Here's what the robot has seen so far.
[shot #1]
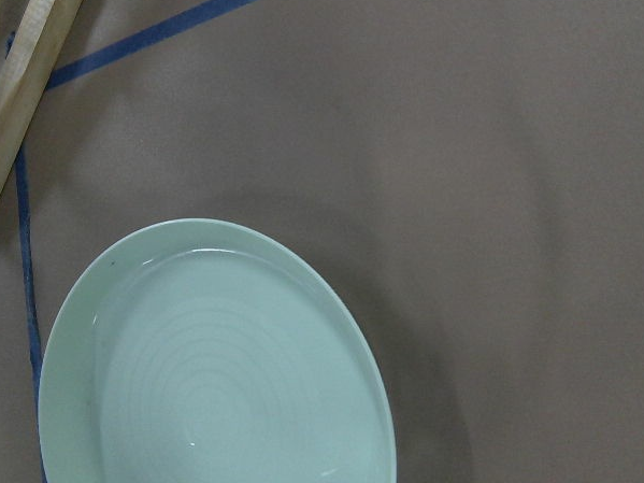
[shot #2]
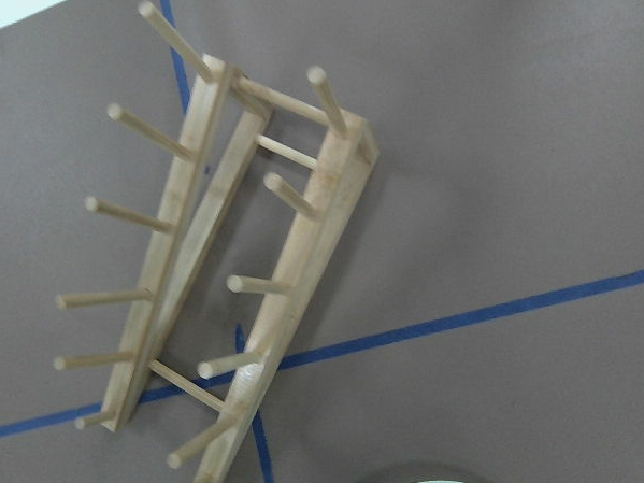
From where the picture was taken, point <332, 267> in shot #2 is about 412 millimetres away.
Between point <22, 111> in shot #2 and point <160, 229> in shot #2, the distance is 258 millimetres.
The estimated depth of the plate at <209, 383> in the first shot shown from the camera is 234 millimetres.
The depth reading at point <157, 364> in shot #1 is 247 millimetres.
